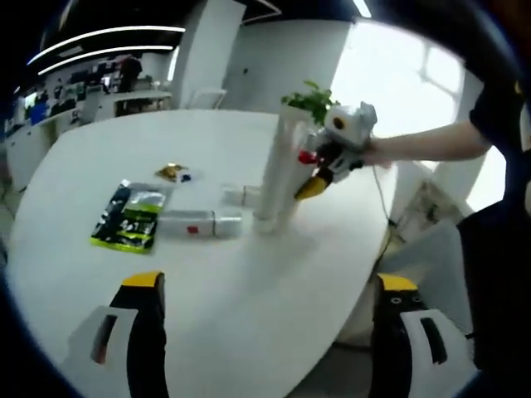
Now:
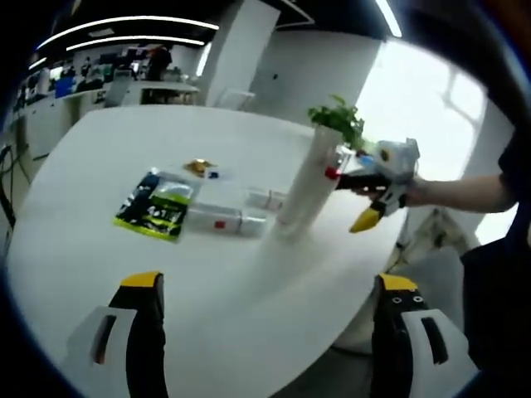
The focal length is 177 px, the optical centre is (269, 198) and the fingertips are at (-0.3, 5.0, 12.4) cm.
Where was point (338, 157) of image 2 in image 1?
[308, 138]
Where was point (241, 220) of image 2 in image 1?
[214, 222]
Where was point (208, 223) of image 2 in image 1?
[181, 230]
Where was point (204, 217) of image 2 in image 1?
[176, 224]
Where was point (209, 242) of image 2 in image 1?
[184, 250]
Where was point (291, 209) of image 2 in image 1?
[267, 202]
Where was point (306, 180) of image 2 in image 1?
[277, 168]
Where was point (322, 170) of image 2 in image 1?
[292, 155]
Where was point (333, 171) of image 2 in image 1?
[309, 155]
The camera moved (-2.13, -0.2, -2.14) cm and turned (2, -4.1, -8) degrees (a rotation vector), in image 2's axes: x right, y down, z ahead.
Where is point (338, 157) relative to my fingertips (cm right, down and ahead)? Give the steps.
Same point in image 1: (308, 138)
Lens distortion: small
Without the rotation = (308, 138) rotated by (-2, 4.1, 8) degrees = (329, 151)
Parallax in x = 329 - 338 = -9 px, too small to triangulate
Estimated depth ≈ 24.9 cm
Right of the camera ≈ 10.3 cm
Down from the camera ≈ -6.3 cm
From the fingertips = (right, down, depth) - fingertips = (10.3, -6.3, 24.9) - (-0.3, 5.0, 12.4) = (10.6, -11.3, 12.5) cm
Between the fingers? no
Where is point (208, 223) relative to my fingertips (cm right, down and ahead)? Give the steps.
Same point in image 1: (181, 230)
Lens distortion: too large to triangulate
Estimated depth ≈ 24.9 cm
Right of the camera ≈ -9.0 cm
Down from the camera ≈ 3.7 cm
From the fingertips = (right, down, depth) - fingertips = (-9.0, 3.7, 24.9) - (-0.3, 5.0, 12.4) = (-8.7, -1.3, 12.5) cm
Between the fingers? no
